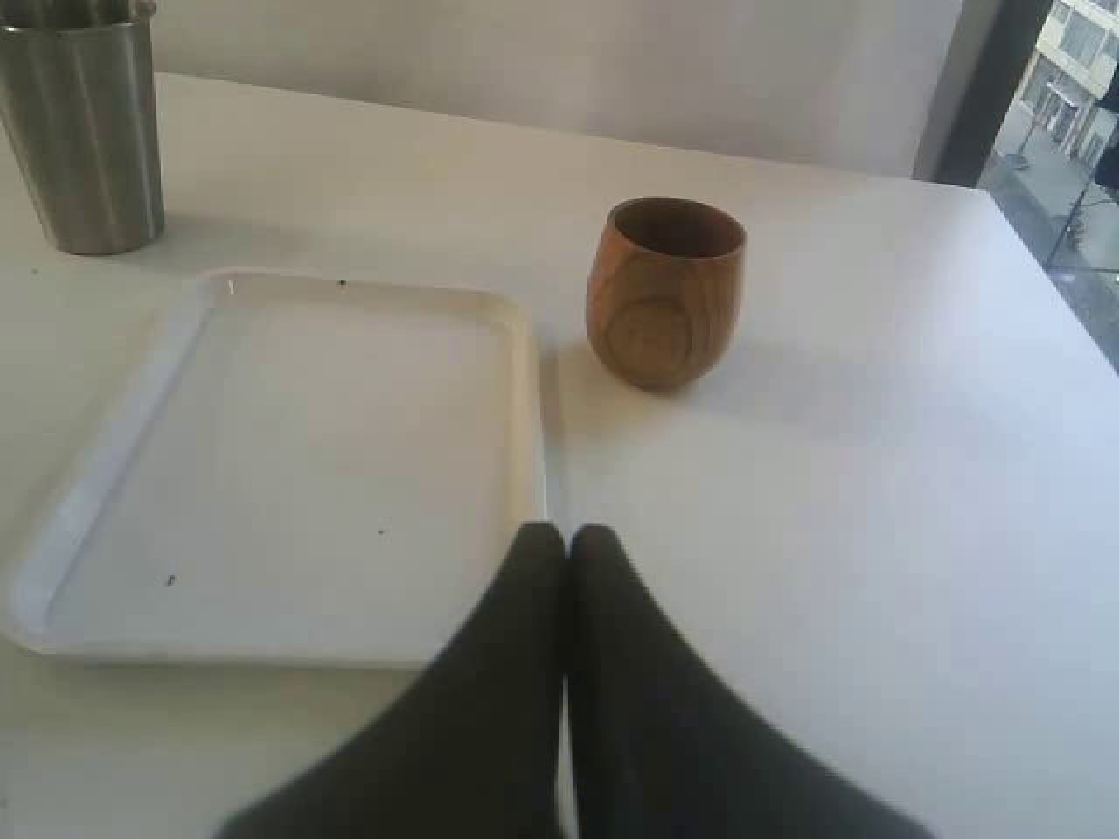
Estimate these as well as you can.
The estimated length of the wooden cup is 0.102 m.
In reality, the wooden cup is 0.072 m wide.
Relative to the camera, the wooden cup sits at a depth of 0.392 m.
